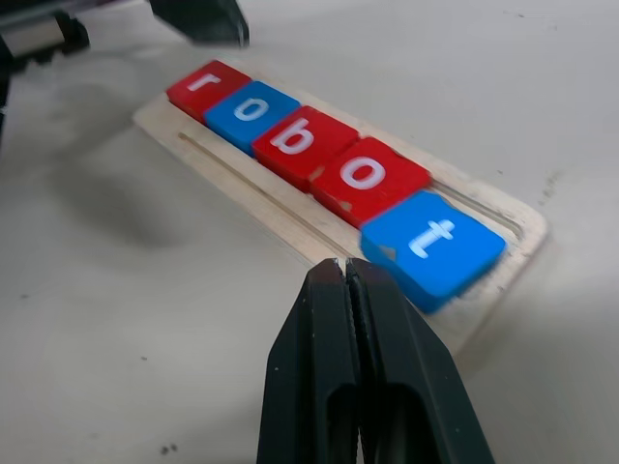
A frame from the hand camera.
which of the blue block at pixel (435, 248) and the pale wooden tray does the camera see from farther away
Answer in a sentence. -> The pale wooden tray is deeper.
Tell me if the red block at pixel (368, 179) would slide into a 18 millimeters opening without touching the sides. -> No.
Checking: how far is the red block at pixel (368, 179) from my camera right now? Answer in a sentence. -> I'd estimate 132 millimeters.
